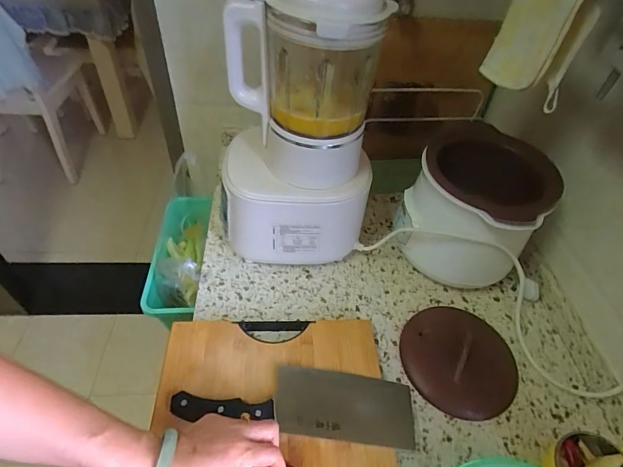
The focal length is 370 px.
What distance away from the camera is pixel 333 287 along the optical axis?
632 millimetres

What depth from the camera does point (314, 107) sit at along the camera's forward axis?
47.4cm

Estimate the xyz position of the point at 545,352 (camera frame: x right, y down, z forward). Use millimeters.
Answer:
(363, 184, 580)

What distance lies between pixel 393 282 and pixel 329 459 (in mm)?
304

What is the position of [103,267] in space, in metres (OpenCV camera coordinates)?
(-0.855, 0.138, 1.535)

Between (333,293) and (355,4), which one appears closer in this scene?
(355,4)

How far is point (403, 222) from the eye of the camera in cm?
62.8

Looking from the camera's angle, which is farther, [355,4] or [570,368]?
[570,368]

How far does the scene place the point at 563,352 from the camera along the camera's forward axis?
1.911 feet

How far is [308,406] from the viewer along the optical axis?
467 millimetres

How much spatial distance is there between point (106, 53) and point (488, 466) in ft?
6.727

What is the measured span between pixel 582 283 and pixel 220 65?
2.380 feet

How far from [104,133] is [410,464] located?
228.8 centimetres

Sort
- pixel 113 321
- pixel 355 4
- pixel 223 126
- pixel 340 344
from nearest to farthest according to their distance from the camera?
pixel 355 4, pixel 340 344, pixel 223 126, pixel 113 321

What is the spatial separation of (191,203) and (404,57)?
52.4 cm

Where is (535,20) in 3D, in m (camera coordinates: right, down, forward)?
(0.269, -0.256, 0.448)

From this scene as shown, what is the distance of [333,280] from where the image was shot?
0.641m

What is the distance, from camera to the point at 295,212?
54.3cm

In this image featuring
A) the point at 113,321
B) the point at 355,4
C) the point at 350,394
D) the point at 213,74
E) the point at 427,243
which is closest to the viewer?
the point at 355,4

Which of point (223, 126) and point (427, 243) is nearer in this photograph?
point (427, 243)

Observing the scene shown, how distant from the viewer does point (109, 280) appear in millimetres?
1543

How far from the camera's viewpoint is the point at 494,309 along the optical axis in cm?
62.6

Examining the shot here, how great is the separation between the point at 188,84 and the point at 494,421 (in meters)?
0.788
